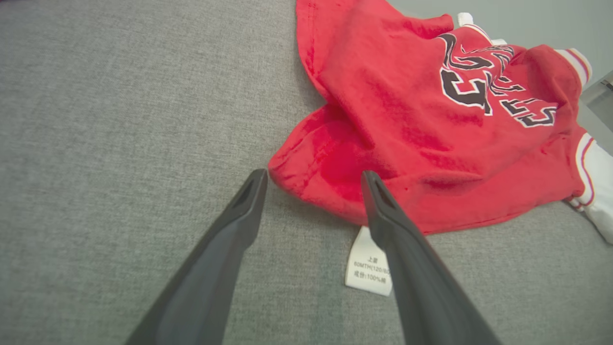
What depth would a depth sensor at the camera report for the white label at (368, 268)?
122 millimeters.
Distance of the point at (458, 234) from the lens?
149 millimeters.
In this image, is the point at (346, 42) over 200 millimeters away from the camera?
No.
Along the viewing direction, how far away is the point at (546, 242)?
171 millimeters.
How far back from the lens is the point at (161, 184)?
109 millimeters.
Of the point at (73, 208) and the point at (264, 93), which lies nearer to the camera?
The point at (73, 208).
